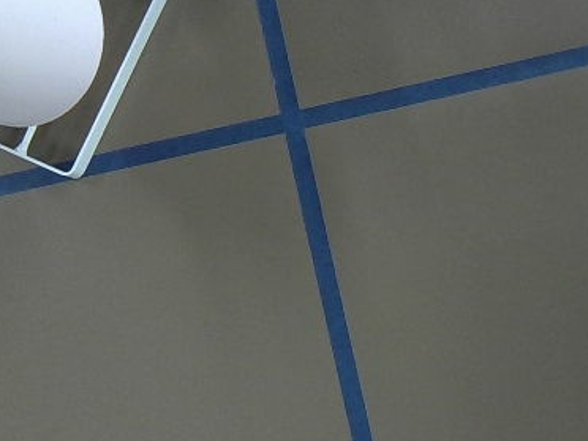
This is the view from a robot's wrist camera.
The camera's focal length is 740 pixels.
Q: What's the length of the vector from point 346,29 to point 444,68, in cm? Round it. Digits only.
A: 5
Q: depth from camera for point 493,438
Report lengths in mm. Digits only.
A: 362
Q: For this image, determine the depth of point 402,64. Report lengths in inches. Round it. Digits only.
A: 15
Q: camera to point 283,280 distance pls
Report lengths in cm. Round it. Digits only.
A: 37
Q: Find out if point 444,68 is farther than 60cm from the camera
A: No
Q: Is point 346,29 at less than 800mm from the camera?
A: Yes
